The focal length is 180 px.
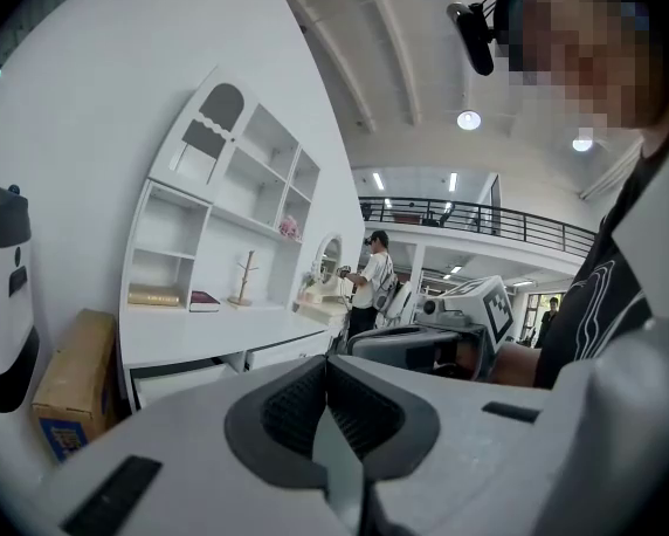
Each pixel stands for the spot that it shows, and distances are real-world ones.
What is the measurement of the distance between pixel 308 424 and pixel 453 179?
6.511m

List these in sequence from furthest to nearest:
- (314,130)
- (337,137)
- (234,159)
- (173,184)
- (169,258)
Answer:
(337,137) → (314,130) → (234,159) → (169,258) → (173,184)

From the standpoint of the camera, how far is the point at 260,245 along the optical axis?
122.9cm

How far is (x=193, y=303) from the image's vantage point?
0.659m

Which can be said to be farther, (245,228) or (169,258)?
(245,228)

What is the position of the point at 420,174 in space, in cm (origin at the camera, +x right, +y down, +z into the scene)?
(272.2, -291.6, 495.1)

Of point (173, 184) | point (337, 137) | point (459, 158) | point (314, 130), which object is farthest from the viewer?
point (459, 158)

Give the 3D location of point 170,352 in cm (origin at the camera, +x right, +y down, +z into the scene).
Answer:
(-44.6, 23.3, 33.9)

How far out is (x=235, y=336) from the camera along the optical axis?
594 millimetres

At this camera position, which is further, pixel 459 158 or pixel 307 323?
pixel 459 158

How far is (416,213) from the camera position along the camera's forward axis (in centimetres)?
465.3

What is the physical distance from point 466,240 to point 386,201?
2.467 m

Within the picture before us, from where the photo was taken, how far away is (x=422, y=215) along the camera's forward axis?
4630mm

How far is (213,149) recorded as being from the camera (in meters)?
0.592

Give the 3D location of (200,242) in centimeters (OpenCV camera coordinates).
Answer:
(-58.8, -11.5, 65.3)

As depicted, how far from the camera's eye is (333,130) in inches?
71.44

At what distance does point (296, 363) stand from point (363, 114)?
6.409 m

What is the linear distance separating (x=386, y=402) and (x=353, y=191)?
2729 millimetres

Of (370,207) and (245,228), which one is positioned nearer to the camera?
(245,228)

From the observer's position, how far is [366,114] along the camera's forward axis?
431.0cm

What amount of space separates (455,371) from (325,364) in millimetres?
131

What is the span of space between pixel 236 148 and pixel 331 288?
1.796m

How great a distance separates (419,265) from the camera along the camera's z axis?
4.275m
